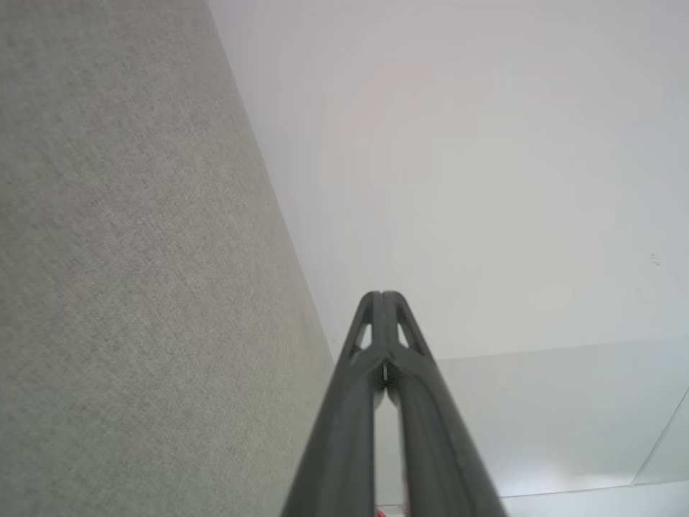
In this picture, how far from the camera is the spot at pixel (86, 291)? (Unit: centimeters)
16.9 cm.

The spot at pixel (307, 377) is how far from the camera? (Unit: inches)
17.4 in.

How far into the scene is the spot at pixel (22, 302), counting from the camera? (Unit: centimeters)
14.3 cm.

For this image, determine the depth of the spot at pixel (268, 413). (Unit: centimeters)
32.5 cm.

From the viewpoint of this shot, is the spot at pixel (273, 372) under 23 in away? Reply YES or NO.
YES.

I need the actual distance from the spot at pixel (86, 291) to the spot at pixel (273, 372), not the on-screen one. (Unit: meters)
0.206 m.

